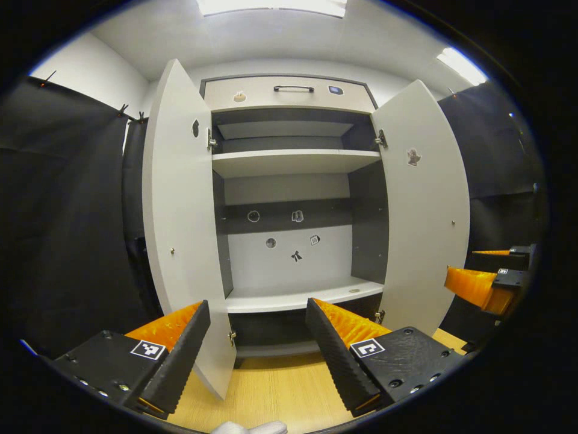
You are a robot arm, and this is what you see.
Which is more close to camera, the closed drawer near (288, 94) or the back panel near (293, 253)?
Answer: The closed drawer is nearer the lens.
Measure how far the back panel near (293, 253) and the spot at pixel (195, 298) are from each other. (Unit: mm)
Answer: Looks like 506 mm.
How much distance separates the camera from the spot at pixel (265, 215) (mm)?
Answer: About 706 mm.
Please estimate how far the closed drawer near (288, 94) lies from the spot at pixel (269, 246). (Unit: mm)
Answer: Roughly 586 mm in a straight line.
